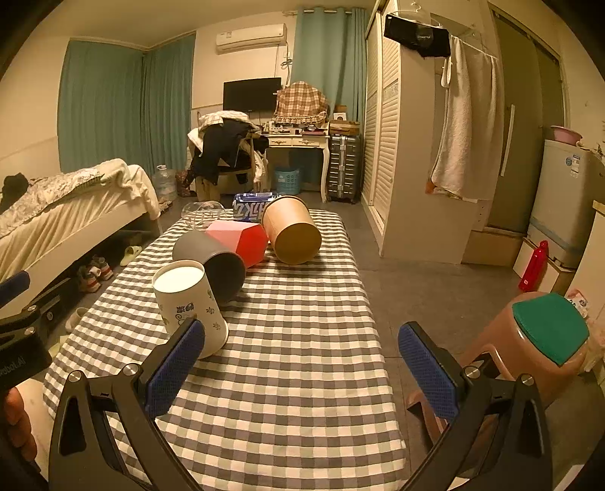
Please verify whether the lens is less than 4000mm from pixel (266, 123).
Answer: yes
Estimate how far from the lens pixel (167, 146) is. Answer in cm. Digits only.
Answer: 276.5
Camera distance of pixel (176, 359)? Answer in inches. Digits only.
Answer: 3.0
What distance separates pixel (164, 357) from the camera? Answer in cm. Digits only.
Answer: 7.0
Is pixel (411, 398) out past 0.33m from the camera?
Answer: yes
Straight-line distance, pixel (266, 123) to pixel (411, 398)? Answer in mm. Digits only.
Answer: 2732
